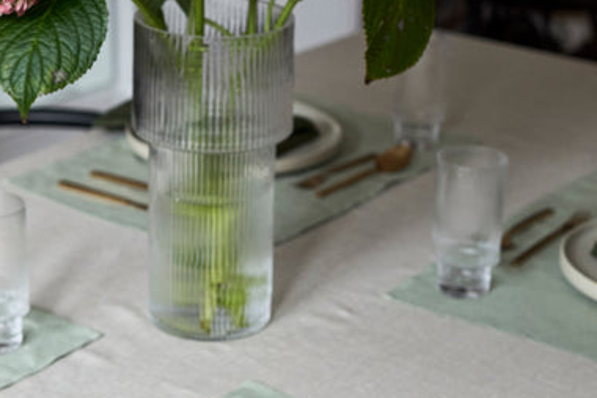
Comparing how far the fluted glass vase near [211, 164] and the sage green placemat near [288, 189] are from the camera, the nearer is the fluted glass vase.
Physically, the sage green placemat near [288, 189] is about 1.4 ft in length.
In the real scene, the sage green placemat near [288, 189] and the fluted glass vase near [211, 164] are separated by 1.4 ft, point to point.
